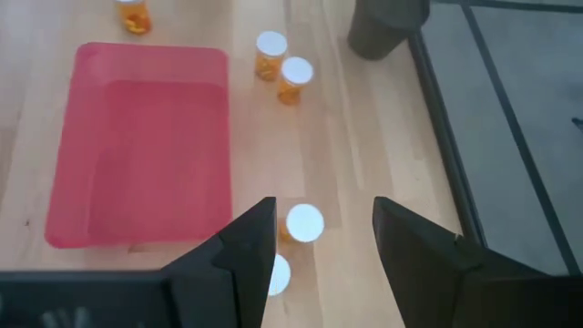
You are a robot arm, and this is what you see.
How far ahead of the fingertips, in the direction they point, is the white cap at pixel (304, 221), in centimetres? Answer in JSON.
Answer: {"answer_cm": 20.7}
